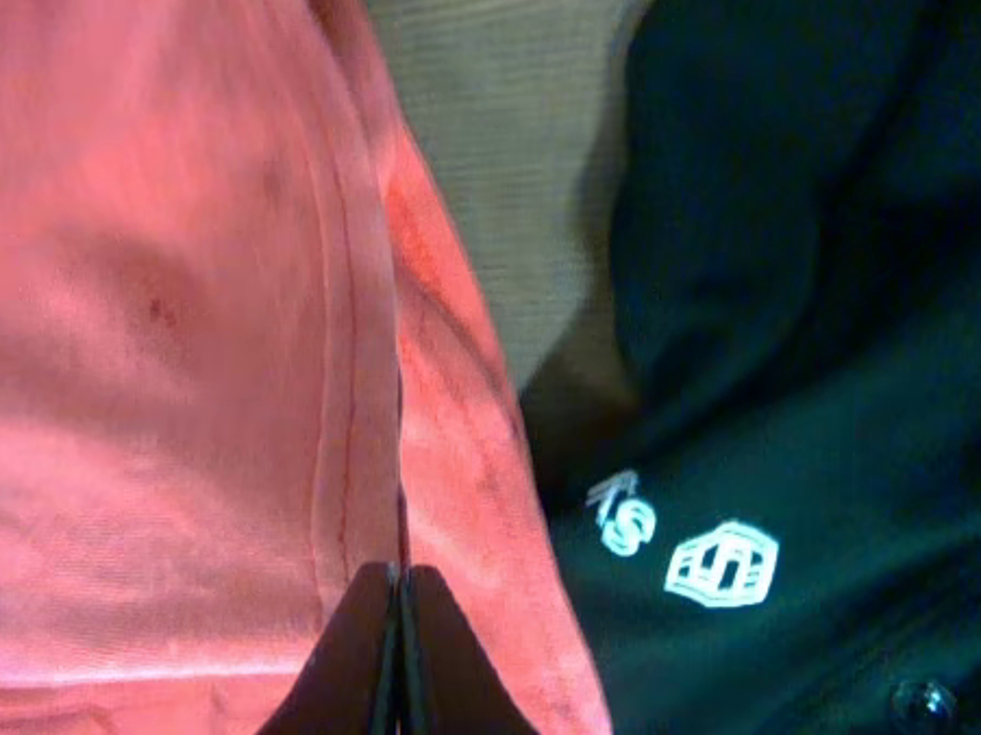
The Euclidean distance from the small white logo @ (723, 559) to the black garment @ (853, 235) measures 7 cm.
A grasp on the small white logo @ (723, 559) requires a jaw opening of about 2 cm.
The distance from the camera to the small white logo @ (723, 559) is 15 cm.
